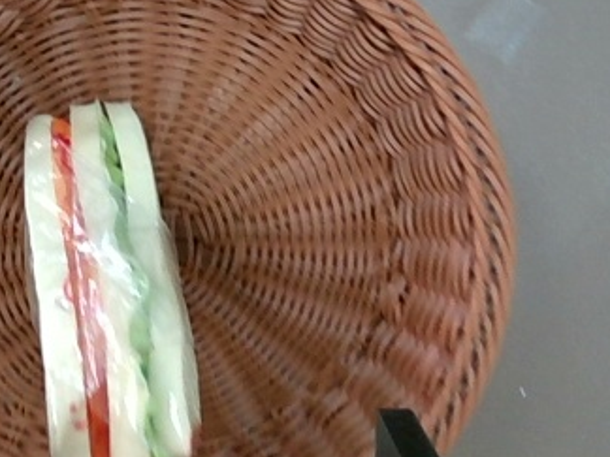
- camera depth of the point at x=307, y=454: 13.5 inches
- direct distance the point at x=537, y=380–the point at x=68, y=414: 9.3 inches
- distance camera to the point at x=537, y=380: 14.9 inches
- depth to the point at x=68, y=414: 9.3 inches
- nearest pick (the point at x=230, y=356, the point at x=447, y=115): The point at x=447, y=115
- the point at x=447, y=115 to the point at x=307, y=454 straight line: 6.5 inches
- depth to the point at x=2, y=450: 13.1 inches
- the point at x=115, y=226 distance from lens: 10.5 inches
